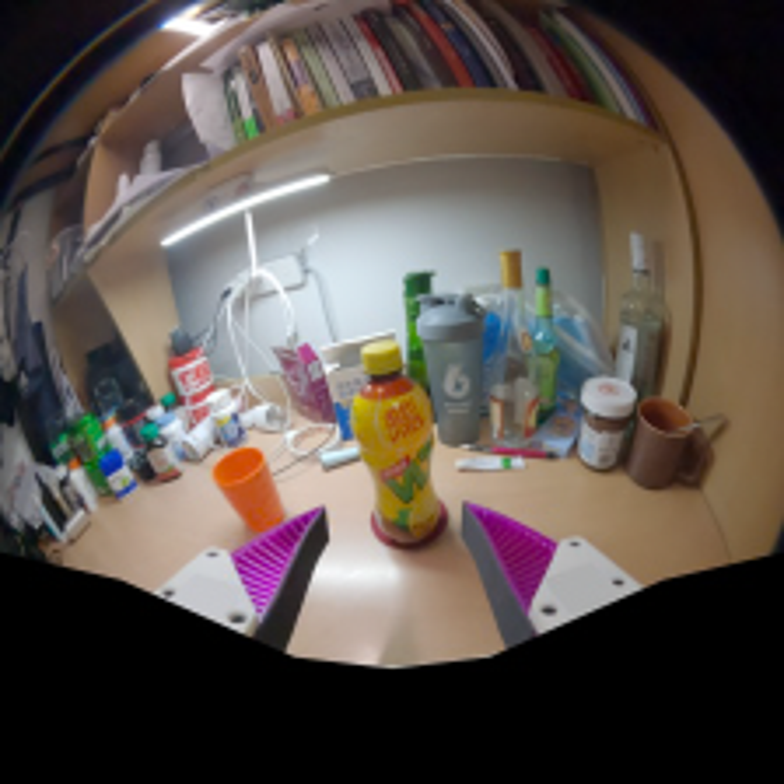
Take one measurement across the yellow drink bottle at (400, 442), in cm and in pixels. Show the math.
Physical size ≈ 5.8 cm
Opposite edges: (360, 451), (432, 436)
Size in pixels = √((432 - 360)² + (451 - 436)²) = 74 px
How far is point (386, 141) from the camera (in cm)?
31.5
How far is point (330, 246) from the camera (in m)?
0.623
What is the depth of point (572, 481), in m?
0.341
